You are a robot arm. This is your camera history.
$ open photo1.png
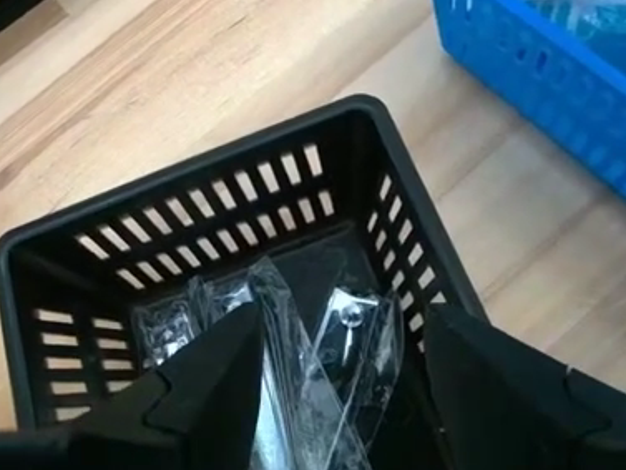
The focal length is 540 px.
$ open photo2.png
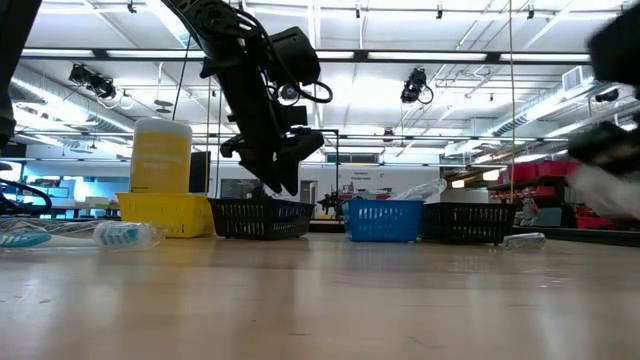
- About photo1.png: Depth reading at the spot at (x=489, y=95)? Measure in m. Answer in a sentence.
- That's 0.197 m.
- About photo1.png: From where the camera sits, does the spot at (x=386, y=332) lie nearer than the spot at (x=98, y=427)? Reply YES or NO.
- NO
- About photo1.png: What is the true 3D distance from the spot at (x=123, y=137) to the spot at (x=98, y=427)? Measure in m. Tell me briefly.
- About 0.167 m apart.
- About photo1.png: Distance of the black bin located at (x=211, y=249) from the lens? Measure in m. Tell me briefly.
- Close to 0.181 m.
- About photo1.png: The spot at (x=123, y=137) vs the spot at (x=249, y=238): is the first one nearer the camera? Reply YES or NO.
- NO
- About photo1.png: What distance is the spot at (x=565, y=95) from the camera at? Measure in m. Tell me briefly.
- Looks like 0.156 m.
